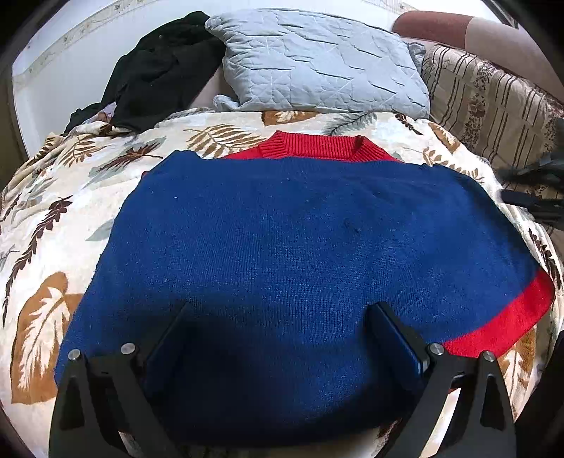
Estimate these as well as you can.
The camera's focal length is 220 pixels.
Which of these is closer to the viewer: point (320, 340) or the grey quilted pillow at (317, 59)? Point (320, 340).
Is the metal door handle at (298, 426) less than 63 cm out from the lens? There isn't a metal door handle in this view.
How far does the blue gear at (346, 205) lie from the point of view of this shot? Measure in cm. No blue gear in view, so I can't say.
